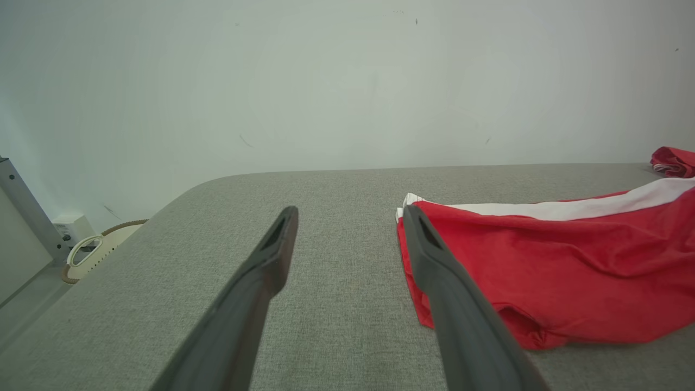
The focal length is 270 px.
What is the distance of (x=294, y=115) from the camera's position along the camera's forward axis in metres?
0.57

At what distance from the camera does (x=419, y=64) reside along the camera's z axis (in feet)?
1.71

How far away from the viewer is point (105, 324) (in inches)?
8.47

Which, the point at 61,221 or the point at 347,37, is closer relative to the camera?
the point at 347,37

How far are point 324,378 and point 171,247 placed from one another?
22.8cm

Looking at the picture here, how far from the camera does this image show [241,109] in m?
0.56

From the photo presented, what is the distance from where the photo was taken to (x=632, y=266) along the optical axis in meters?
0.19

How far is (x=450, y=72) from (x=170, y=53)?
569 millimetres

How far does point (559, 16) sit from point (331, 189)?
21.49 inches

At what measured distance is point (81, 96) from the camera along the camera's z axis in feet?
1.85

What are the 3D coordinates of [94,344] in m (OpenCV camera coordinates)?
(-0.200, 0.124, 0.200)

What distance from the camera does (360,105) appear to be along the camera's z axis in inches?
21.82

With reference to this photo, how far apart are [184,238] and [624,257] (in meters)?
0.42

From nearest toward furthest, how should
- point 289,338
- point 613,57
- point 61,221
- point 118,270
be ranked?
point 289,338 < point 118,270 < point 613,57 < point 61,221

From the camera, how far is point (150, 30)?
1.666 feet

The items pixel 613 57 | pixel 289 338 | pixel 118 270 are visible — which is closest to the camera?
pixel 289 338

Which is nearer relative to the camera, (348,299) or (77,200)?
(348,299)

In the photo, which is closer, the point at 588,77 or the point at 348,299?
the point at 348,299

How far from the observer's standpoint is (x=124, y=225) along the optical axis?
0.67 m

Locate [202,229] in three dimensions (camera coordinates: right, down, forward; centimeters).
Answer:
(-17.1, 4.9, 31.7)

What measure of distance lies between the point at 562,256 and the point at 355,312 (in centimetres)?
17.5

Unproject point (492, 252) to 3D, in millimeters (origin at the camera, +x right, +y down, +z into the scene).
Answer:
(122, 52, 217)

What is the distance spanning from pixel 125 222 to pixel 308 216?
2.110ft
